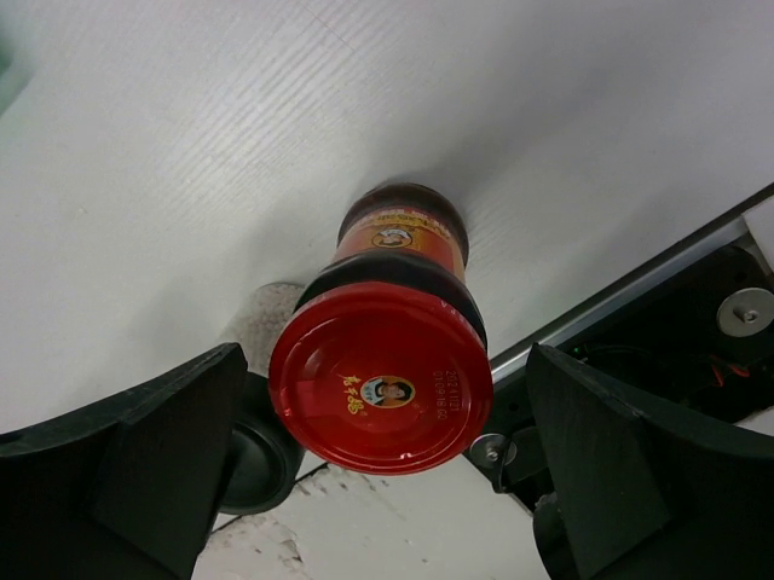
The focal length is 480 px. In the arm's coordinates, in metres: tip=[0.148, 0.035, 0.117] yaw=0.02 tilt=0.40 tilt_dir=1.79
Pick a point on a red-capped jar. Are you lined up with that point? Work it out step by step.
Red-capped jar: pixel (380, 377)
Where the gripper would land: (382, 354)
Error right in the image ≈ 0.000 m
Error up in the image ≈ 0.003 m
Image right, in the arm's axes = (cos(yaw), sin(yaw)) = (cos(0.02), sin(0.02)) = (1.000, 0.020)
Image up, in the arm's axes = (-sin(yaw), cos(yaw)) = (-0.020, 1.000)
Move = error right × image right + error up × image up = 0.000 × (1.000, 0.020) + 0.003 × (-0.020, 1.000) = (0.000, 0.003) m
Target = tip + move = (0.148, 0.035) + (0.000, 0.003) = (0.148, 0.038) m
Length of the move = √(0.000² + 0.003²) = 0.003 m
Lined up (within 0.02 m)? 0.003 < 0.02, so yes
